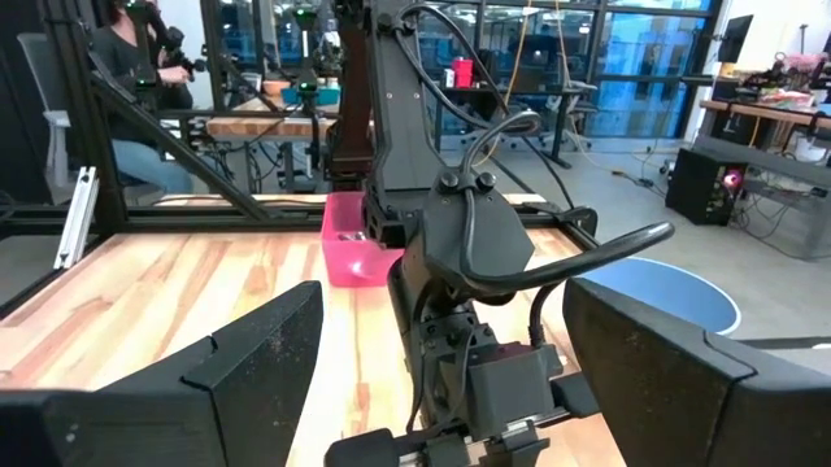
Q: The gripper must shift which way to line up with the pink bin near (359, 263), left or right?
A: left
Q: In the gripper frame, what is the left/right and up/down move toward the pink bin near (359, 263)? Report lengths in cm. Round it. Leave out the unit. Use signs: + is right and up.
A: -8, -17
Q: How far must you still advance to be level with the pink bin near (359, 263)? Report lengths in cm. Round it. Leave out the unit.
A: 38
